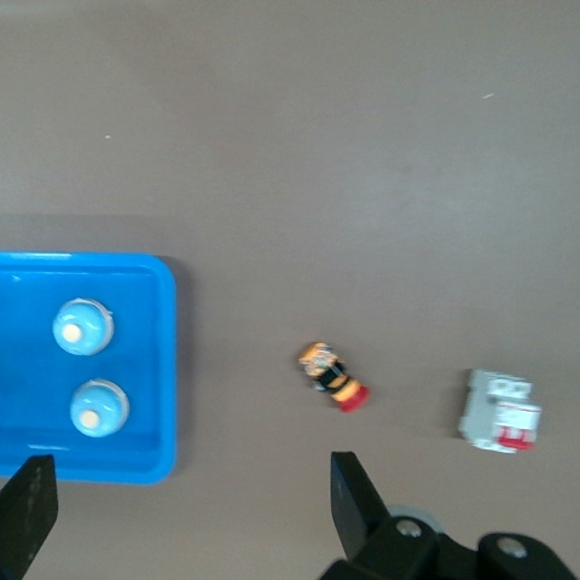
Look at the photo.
1. Which side of centre, left or right, is the only one the part of the tray at pixel (x=27, y=260) is absent from?
right
2. If you kept only the pixel columns with index above width / 2, would the bells still be visible?
no
3. Swiping the bells away from the gripper: right or left, from the camera's view?
left
